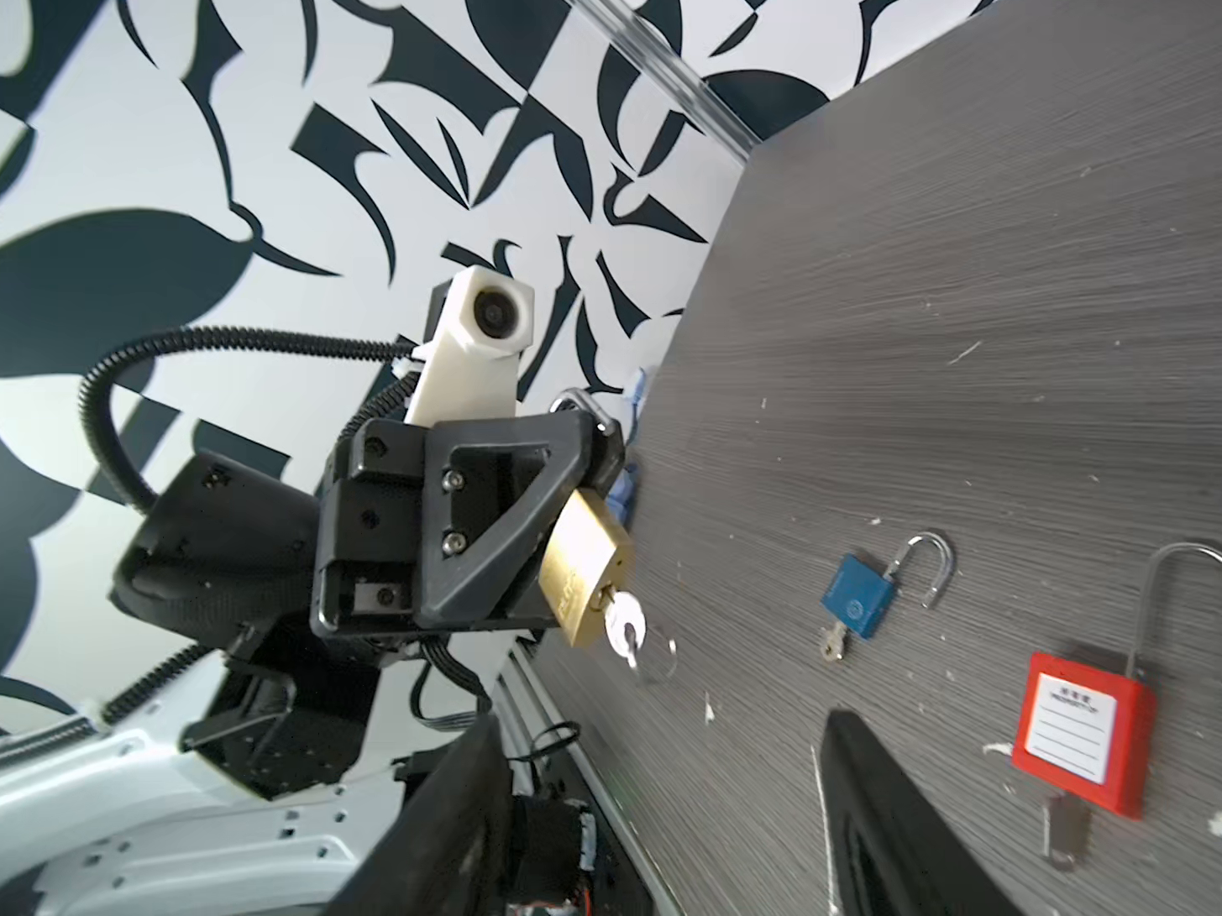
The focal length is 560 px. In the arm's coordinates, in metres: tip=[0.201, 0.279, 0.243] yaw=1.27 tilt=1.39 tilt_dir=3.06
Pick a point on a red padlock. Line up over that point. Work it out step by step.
Red padlock: at (1081, 745)
Spot straight below the gripper: (1173, 904)
Offset right in the image ≈ 0.000 m
Offset up in the image ≈ 0.043 m
Image right, in the arm's axes = (cos(yaw), sin(yaw)) = (cos(1.27), sin(1.27)) = (0.296, 0.955)
Image up, in the arm's axes = (-sin(yaw), cos(yaw)) = (-0.955, 0.296)
Move = offset right * image right + offset up * image up = 0.000 * (0.296, 0.955) + 0.043 * (-0.955, 0.296) = (-0.041, 0.013) m
Target = tip + move = (0.201, 0.279) + (-0.041, 0.013) = (0.160, 0.292) m
Distance to move = sqrt((-0.041)^2 + 0.013^2) = 0.043 m
Already lined up (within 0.02 m)? 0.043 >= 0.02, so no
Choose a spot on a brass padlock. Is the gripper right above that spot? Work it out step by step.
Brass padlock: at (588, 546)
Spot straight below the gripper: (1173, 904)
Offset right in the image ≈ -0.038 m
Offset up in the image ≈ 0.059 m
Image right, in the arm's axes = (cos(yaw), sin(yaw)) = (cos(1.27), sin(1.27)) = (0.296, 0.955)
Image up, in the arm's axes = (-sin(yaw), cos(yaw)) = (-0.955, 0.296)
Move = offset right * image right + offset up * image up = -0.038 * (0.296, 0.955) + 0.059 * (-0.955, 0.296) = (-0.068, -0.019) m
Target = tip + move = (0.201, 0.279) + (-0.068, -0.019) = (0.133, 0.260) m
Distance to move = sqrt((-0.068)^2 + (-0.019)^2) = 0.071 m
Lined up (within 0.02 m)? 0.071 >= 0.02, so no
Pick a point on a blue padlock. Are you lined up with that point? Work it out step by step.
Blue padlock: at (862, 592)
Spot straight below the gripper: (1173, 904)
Offset right in the image ≈ -0.076 m
Offset up in the image ≈ 0.145 m
Image right, in the arm's axes = (cos(yaw), sin(yaw)) = (cos(1.27), sin(1.27)) = (0.296, 0.955)
Image up, in the arm's axes = (-sin(yaw), cos(yaw)) = (-0.955, 0.296)
Move = offset right * image right + offset up * image up = -0.076 * (0.296, 0.955) + 0.145 * (-0.955, 0.296) = (-0.161, -0.030) m
Target = tip + move = (0.201, 0.279) + (-0.161, -0.030) = (0.040, 0.249) m
Distance to move = sqrt((-0.161)^2 + (-0.030)^2) = 0.164 m
Lined up (within 0.02 m)? 0.164 >= 0.02, so no
